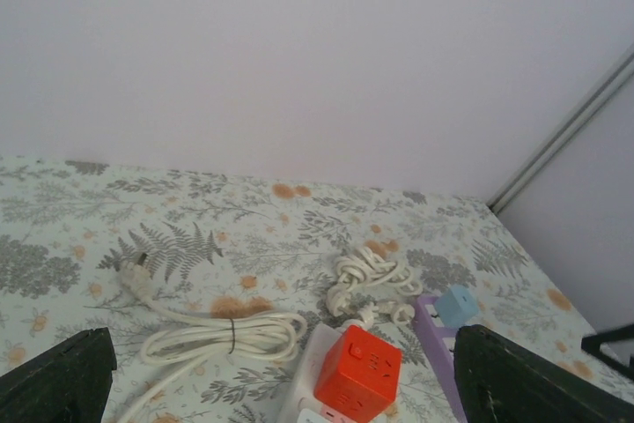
Along the gripper's axis, how far is the red cube socket ahead of the jaws?
Answer:
7.1 in
Please state the horizontal and vertical adjustment that aligns the gripper's axis with the red cube socket.
Answer:
right 2.9 in, then down 8.3 in
